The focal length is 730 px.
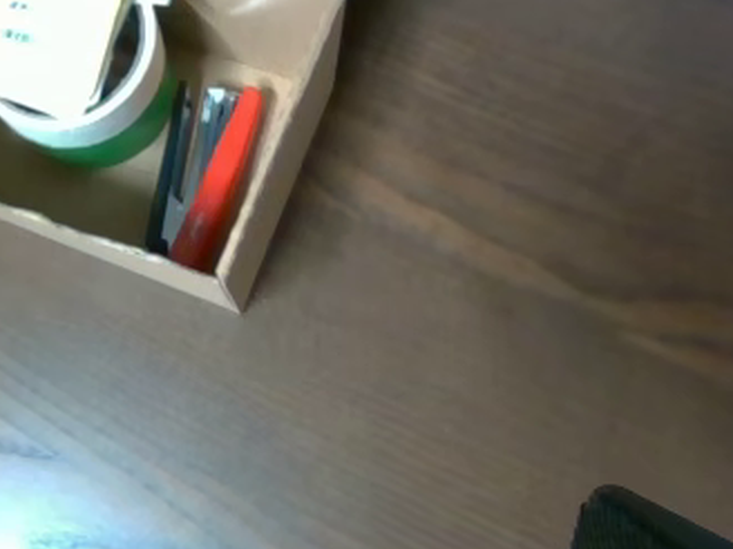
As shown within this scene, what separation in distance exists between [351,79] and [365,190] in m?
0.063

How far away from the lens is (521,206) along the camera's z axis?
396 mm

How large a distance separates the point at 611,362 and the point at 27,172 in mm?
319

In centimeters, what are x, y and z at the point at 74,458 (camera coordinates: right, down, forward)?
(-14.8, 9.5, 34.9)

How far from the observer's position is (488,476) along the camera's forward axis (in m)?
0.369

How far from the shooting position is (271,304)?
1.227ft

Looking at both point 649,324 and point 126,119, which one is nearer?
point 126,119

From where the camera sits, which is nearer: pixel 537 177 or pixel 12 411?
pixel 12 411

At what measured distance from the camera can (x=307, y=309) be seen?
1.232 ft

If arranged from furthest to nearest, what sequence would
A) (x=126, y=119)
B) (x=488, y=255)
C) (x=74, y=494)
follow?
1. (x=488, y=255)
2. (x=74, y=494)
3. (x=126, y=119)

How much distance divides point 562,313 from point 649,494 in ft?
0.308

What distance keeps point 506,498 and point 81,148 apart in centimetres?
26.6

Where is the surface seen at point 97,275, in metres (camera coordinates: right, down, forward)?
(-0.142, 0.000, 0.367)

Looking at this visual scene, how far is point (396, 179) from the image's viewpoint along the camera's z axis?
1.288 feet

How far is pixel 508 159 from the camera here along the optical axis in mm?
400

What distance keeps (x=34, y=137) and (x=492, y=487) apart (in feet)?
0.902

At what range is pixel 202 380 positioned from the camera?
1.193 feet

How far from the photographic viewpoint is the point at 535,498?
0.369 meters

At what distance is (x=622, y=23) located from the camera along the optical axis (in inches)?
16.58

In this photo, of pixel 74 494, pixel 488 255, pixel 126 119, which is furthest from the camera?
pixel 488 255

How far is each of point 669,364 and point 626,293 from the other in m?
0.039

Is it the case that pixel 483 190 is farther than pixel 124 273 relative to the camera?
Yes

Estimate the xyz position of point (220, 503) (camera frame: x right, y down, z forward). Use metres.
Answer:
(-0.073, 0.114, 0.353)
